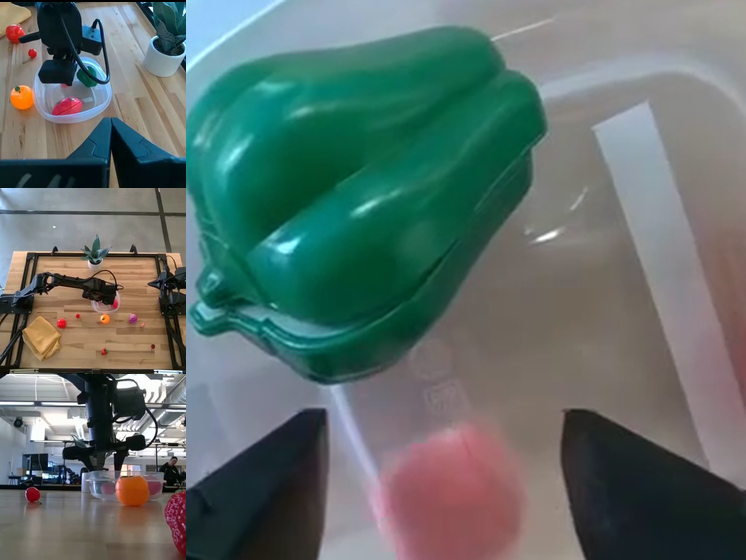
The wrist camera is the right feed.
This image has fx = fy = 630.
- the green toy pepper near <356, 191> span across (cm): 5
